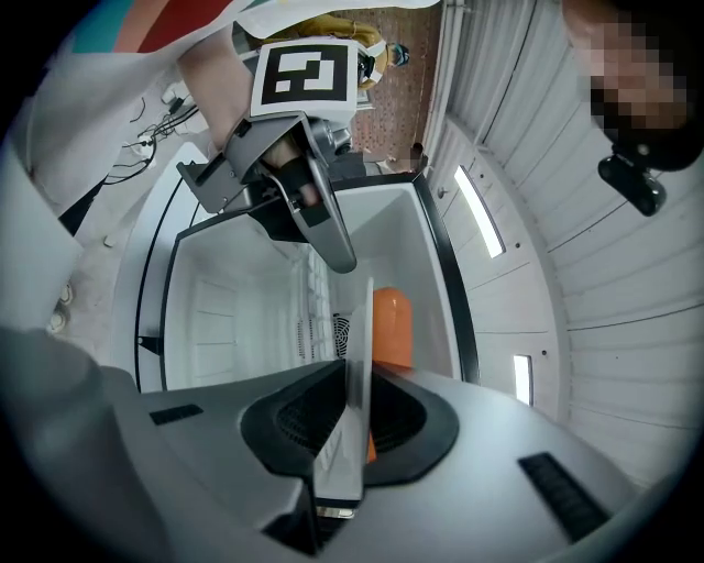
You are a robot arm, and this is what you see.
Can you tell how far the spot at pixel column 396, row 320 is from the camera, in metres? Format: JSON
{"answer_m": 0.124}
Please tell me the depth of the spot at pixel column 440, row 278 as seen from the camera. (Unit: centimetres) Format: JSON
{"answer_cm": 16.4}
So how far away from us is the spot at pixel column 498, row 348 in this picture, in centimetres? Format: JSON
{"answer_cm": 176.3}
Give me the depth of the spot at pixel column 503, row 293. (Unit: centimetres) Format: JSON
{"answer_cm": 167.2}
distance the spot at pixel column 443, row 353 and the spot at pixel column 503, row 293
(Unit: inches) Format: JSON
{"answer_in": 92.3}
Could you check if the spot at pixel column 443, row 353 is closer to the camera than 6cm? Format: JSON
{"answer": false}
